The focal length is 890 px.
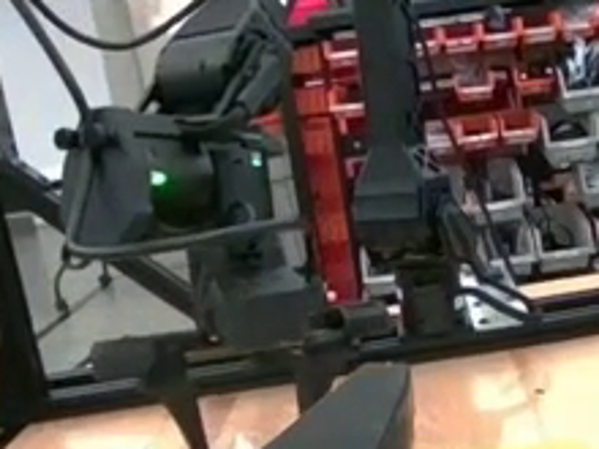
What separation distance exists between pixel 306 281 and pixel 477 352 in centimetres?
26.9

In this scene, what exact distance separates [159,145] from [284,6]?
0.451ft

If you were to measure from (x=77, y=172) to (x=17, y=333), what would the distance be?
1.014 feet

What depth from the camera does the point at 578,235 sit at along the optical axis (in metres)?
2.27

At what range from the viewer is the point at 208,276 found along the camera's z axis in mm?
540

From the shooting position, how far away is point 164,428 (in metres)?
0.71

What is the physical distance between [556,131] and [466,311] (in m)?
1.57

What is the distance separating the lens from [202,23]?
0.58 metres

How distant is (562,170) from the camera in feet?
7.28

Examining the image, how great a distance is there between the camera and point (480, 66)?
7.186 feet

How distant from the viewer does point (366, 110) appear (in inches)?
28.41

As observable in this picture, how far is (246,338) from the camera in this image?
1.736 feet

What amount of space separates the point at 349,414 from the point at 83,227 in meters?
0.44

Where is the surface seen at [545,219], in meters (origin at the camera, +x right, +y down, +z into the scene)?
(0.659, -0.014, 2.279)

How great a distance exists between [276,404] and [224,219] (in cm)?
23.1

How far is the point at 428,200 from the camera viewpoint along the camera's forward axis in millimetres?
717

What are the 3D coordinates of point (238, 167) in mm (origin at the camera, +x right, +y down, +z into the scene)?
(-34, -34, 542)

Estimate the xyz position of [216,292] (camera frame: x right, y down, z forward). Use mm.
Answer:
(-46, 40, 530)
